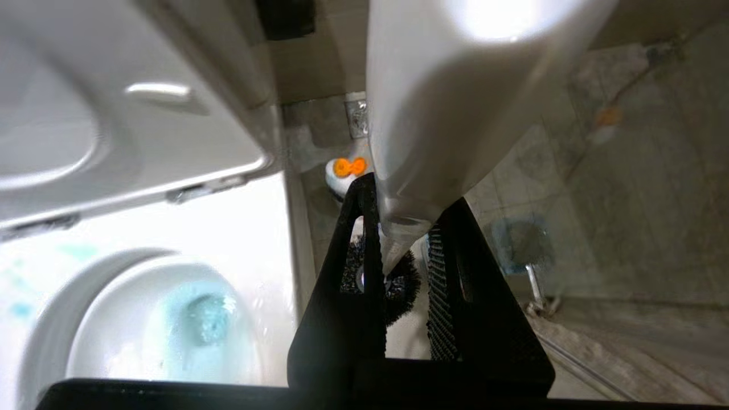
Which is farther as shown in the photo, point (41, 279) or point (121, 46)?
point (41, 279)

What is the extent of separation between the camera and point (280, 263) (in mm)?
438

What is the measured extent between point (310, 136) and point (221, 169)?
1.710 feet

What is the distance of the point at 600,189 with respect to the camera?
33.38 inches

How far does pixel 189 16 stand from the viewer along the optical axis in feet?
0.851

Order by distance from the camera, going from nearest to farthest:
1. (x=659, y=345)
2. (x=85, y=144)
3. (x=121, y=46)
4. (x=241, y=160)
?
(x=121, y=46), (x=85, y=144), (x=241, y=160), (x=659, y=345)

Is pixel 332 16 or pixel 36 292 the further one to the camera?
pixel 332 16

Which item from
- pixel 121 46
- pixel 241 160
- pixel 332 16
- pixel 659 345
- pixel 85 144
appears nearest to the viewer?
pixel 121 46

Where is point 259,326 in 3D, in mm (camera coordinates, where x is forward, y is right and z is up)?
(427, -124, -143)

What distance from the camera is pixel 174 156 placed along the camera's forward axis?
1.221ft

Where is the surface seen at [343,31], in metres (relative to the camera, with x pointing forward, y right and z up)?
(0.716, -0.044, 0.338)

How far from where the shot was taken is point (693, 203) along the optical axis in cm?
83.2

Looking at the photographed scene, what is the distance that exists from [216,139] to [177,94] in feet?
0.239

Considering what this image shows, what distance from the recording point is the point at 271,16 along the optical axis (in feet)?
1.920

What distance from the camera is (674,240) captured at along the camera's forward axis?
0.815 meters

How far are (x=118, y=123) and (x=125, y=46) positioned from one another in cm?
8.9

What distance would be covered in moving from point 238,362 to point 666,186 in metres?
0.980

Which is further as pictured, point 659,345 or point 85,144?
point 659,345

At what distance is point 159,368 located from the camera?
0.552 meters

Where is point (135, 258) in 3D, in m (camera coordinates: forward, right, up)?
(0.492, -0.310, -0.073)

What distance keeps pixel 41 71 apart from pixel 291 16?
42.3cm

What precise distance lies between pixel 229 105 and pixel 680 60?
114.3 cm

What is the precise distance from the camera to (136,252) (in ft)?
1.530
